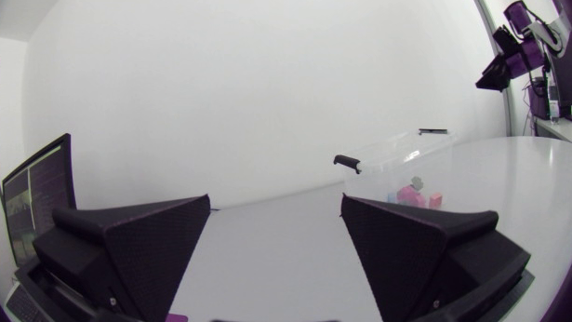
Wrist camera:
Input: Ranking the container at pixel [395, 157] and the point at [414, 109] by distance from the camera, which comes out farther? Format: JSON
Output: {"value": "point at [414, 109]"}
Input: What distance separates the point at [103, 221] from the camera? Give it in cm. Format: JSON
Output: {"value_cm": 4.2}
Input: From the camera, how far is the point at [263, 319]? Give it in cm. Format: JSON
Output: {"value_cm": 26.8}
